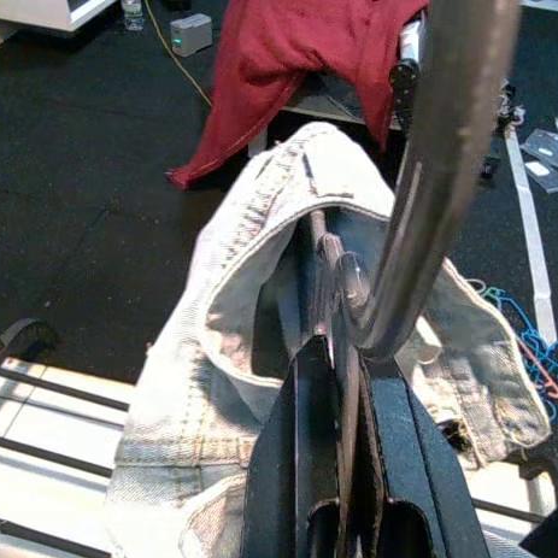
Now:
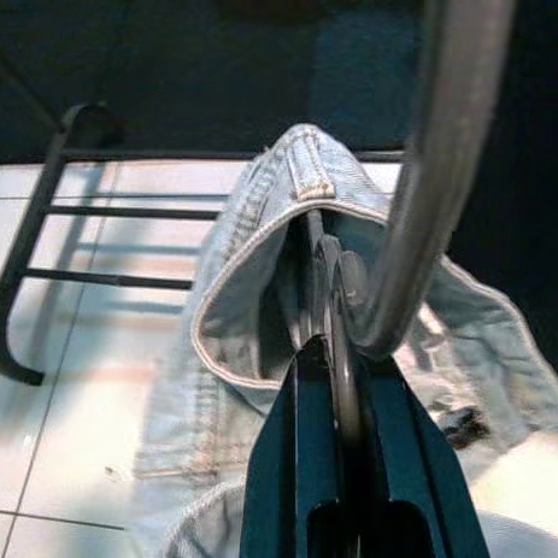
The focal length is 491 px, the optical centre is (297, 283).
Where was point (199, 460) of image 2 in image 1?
moved
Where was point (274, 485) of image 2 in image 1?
on the gripper
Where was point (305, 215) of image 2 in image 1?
moved
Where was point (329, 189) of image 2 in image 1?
moved
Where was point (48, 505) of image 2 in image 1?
out of view
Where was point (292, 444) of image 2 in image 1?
on the gripper
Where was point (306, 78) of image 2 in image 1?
hidden
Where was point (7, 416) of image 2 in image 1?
out of view
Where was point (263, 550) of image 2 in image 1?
on the gripper
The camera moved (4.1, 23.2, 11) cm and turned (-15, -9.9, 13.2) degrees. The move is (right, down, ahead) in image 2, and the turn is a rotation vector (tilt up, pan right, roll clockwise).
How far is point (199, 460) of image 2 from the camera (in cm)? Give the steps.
Match in image 1: it moved, so can't triangulate
Estimated depth ≈ 14.6 cm
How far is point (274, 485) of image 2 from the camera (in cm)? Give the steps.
Match in image 1: it moves with the camera, so can't triangulate
Estimated depth ≈ 6.9 cm
